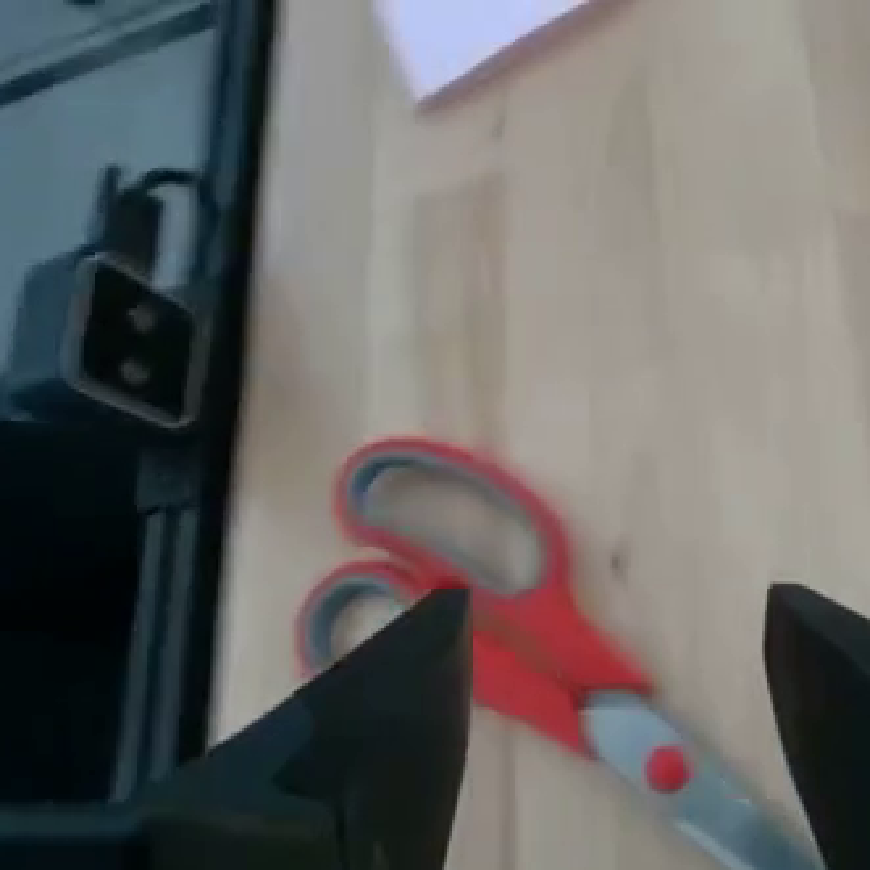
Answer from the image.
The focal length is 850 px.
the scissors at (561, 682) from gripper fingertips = 0.095 m
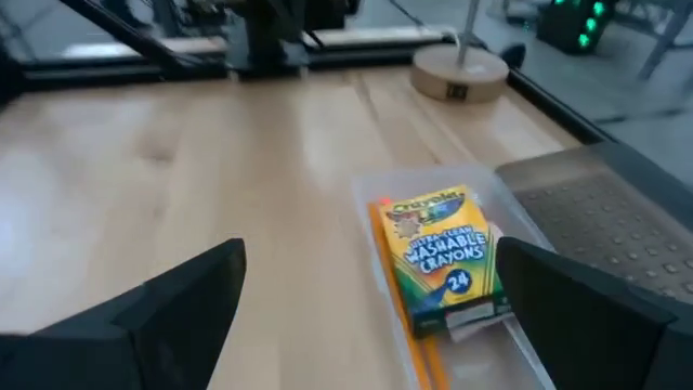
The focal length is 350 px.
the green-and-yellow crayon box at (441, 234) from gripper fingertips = 0.148 m
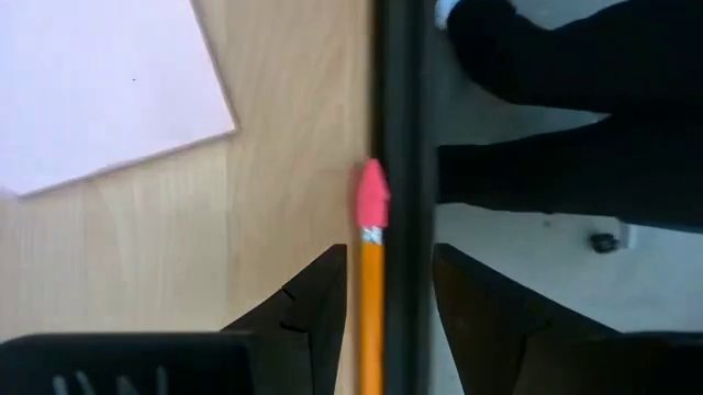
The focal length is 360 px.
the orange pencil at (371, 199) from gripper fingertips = 0.025 m
